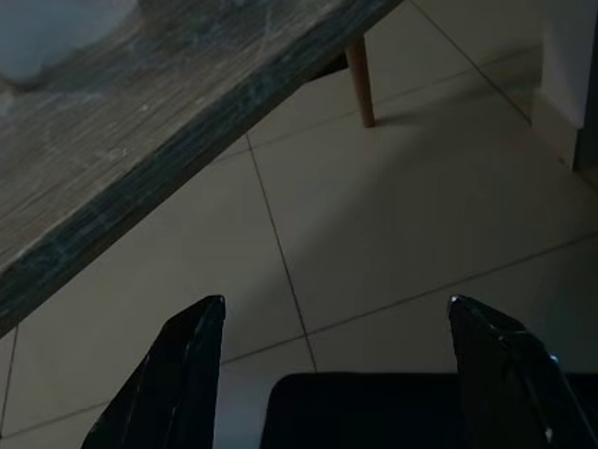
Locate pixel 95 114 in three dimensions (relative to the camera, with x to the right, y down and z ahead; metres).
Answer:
(-0.057, -0.031, 0.160)

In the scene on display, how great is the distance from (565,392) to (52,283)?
10.5cm

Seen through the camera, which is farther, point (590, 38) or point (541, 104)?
point (541, 104)

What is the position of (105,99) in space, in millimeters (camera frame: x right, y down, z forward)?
(-55, -36, 164)

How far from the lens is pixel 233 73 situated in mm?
156

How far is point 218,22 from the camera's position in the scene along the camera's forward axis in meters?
0.18

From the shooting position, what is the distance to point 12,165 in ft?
0.51

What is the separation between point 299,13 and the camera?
0.560 ft

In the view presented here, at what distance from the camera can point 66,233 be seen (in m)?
0.13

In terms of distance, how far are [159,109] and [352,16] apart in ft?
0.21

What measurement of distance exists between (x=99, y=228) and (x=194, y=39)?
7.2 centimetres

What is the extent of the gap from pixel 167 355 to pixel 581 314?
0.92 m

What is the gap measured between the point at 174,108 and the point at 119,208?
3.3 centimetres

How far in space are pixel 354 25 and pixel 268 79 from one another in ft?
0.12

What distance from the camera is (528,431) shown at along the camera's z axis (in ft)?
0.24

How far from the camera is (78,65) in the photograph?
182 mm

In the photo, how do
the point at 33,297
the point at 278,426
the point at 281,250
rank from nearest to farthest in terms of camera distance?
the point at 33,297, the point at 278,426, the point at 281,250

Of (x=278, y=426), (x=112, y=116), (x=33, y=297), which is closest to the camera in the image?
(x=33, y=297)

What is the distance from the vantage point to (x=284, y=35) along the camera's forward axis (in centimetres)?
16.4

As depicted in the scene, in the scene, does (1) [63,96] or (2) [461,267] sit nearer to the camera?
(1) [63,96]

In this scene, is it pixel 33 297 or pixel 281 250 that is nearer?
pixel 33 297

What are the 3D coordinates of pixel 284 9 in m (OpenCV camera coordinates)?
(-0.004, -0.065, 0.176)

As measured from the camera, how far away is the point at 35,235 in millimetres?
126
